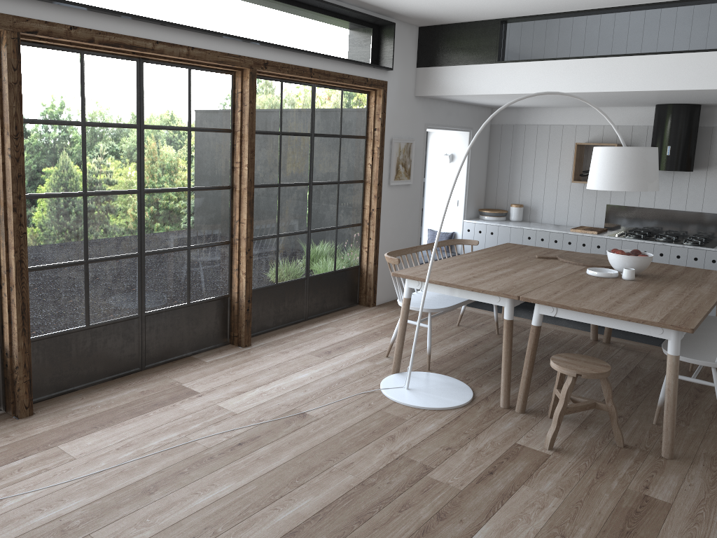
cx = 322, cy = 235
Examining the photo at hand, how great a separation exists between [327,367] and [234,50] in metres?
2.42

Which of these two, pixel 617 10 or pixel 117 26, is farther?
pixel 617 10

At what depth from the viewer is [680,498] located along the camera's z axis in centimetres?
299

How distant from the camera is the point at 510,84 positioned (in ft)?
19.0

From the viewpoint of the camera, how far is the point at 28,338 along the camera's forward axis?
11.7ft

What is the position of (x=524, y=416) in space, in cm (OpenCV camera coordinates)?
(126, 112, 385)

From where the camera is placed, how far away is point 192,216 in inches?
179

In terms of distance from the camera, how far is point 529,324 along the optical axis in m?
5.87

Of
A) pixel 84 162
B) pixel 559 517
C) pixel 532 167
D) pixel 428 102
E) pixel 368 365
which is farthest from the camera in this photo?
pixel 532 167

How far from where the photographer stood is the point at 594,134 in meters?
7.15

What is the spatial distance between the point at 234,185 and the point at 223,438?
6.76ft

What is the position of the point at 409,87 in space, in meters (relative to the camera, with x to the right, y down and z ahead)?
(0.89, -1.52, 6.36)

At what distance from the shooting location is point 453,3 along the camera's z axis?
17.3ft

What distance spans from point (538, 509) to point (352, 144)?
384cm

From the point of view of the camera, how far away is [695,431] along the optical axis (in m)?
3.73

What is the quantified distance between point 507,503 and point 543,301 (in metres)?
1.26

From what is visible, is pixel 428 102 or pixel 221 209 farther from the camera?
pixel 428 102

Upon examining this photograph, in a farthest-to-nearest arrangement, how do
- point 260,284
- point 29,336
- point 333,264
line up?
point 333,264 > point 260,284 > point 29,336

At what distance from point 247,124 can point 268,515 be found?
2.86 m

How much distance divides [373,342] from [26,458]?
9.25ft

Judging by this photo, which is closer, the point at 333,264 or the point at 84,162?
the point at 84,162

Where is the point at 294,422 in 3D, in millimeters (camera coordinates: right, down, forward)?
(-165, 1102, 3664)

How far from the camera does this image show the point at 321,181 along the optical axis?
5.67 metres
